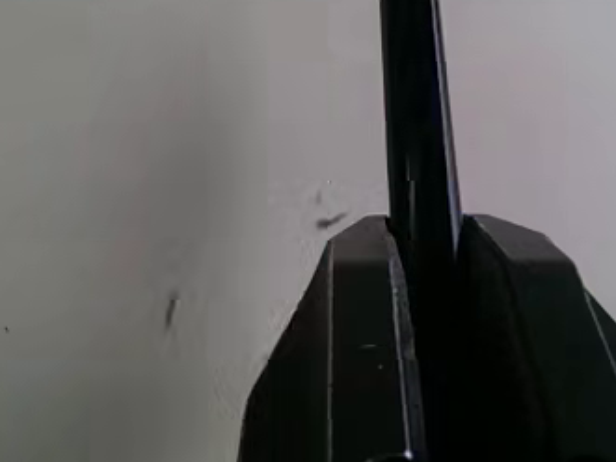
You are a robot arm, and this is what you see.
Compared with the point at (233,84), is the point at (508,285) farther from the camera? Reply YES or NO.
NO.
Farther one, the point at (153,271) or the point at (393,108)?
The point at (153,271).
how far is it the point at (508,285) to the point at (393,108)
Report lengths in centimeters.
3.3 cm.
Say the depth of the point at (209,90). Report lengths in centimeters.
13.4 cm.
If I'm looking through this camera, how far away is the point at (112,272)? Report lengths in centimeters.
11.7 cm.
